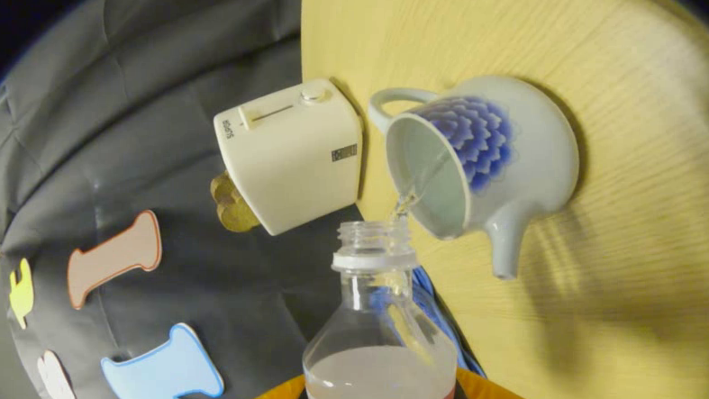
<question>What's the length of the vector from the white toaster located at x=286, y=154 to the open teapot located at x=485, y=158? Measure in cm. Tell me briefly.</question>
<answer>Roughly 24.5 centimetres in a straight line.</answer>
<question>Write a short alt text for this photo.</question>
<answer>A clear plastic bottle pouring liquid into a teapot with a blue flower design, next to a white toaster.</answer>
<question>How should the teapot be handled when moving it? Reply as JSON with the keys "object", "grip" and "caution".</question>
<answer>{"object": "teapot", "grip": "hold it by the handle", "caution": "keep it level so it does not spill, and avoid knocking the spout"}</answer>
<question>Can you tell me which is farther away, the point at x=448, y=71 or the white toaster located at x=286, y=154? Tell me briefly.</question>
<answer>the white toaster located at x=286, y=154</answer>
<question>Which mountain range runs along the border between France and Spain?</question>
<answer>The Pyrenees</answer>
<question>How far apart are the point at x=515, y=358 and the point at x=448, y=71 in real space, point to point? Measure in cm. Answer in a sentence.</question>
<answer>It comes to 27.6 centimetres.</answer>
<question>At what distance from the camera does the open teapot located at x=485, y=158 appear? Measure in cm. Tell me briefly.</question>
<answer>Somewhere near 8.7 centimetres.</answer>
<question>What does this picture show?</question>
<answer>It shows liquid running from an uncapped clear bottle into an open teapot on a light wood surface, with a toaster holding bread nearby and dark fabric to one side.</answer>
